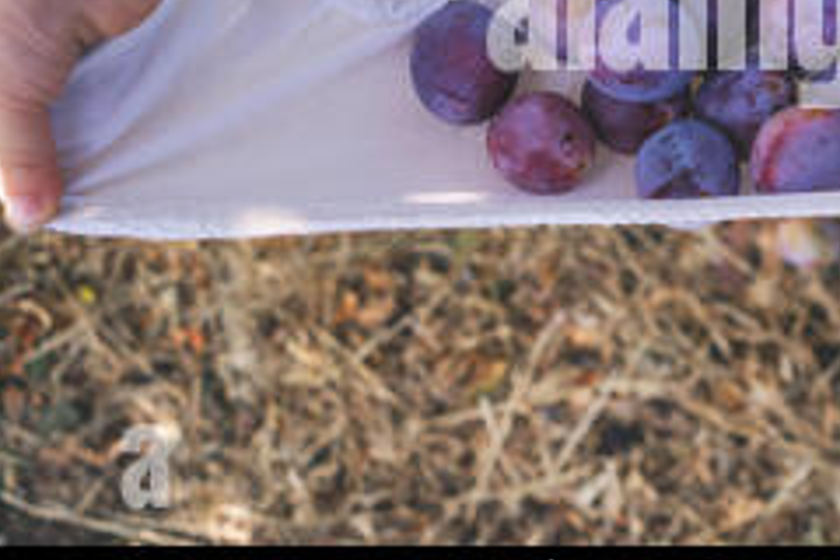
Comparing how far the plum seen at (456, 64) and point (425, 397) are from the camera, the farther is point (425, 397).
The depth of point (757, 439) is 37.4 inches.
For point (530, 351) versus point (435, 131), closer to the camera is point (435, 131).
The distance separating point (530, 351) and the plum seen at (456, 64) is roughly 10.6 inches.
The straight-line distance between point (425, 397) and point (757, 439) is 5.9 inches.
